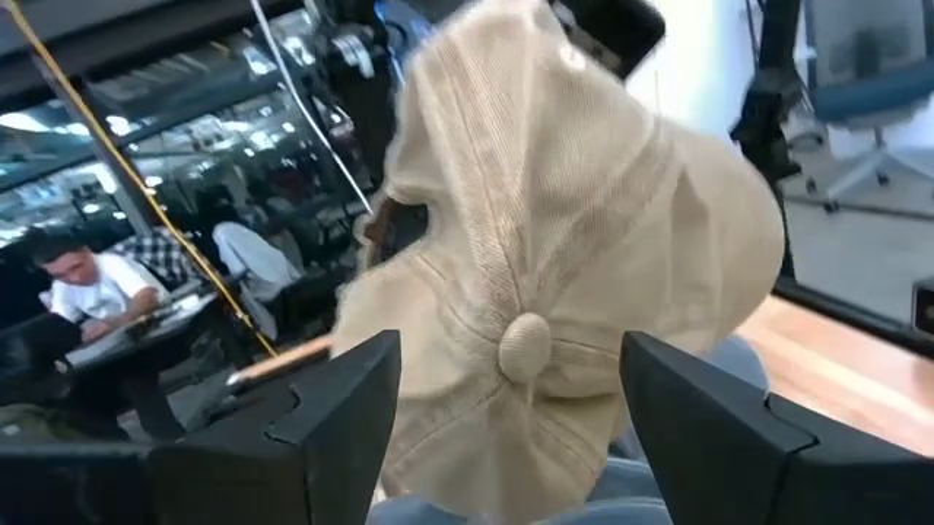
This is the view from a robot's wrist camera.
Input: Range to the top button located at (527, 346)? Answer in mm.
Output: 121 mm
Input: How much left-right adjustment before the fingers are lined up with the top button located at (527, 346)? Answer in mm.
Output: 4 mm right
